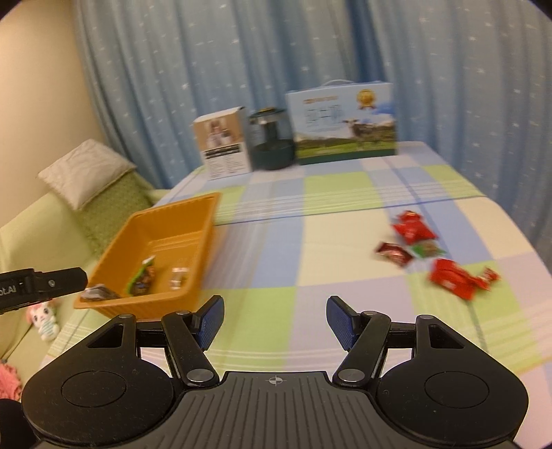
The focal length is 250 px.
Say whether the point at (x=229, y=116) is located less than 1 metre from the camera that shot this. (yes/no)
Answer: Yes
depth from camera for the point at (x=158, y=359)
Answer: The distance between the lens and the point at (x=158, y=359) is 0.253 metres.
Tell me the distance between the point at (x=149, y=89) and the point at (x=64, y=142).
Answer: A string stretched from the point at (x=149, y=89) to the point at (x=64, y=142) would measure 0.646 metres.
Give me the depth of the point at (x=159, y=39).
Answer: Relative to the camera, the point at (x=159, y=39) sits at a depth of 0.846 metres.
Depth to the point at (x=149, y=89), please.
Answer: The point at (x=149, y=89) sits 1.072 metres from the camera.
